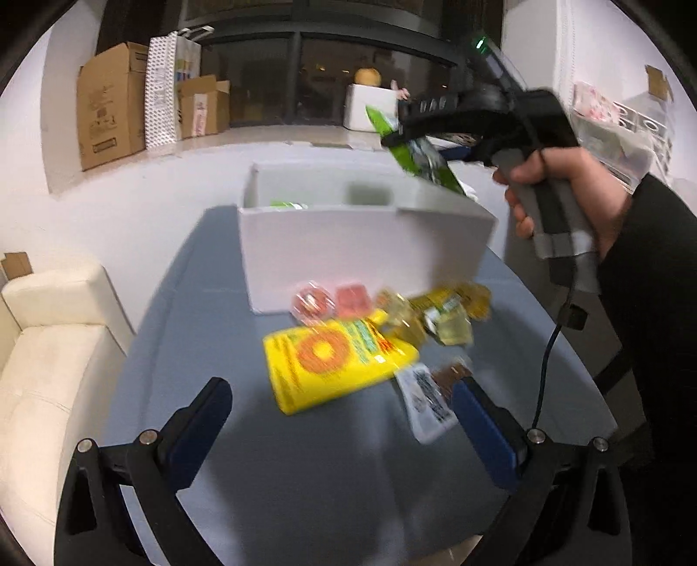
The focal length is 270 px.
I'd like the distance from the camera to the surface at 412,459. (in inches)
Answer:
7.1 inches
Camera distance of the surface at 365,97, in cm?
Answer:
71.8 centimeters
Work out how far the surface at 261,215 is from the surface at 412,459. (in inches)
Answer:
9.4 inches
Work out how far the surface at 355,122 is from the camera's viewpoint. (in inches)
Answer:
30.8 inches
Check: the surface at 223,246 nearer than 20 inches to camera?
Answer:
Yes
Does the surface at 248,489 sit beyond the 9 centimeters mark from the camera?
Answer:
Yes
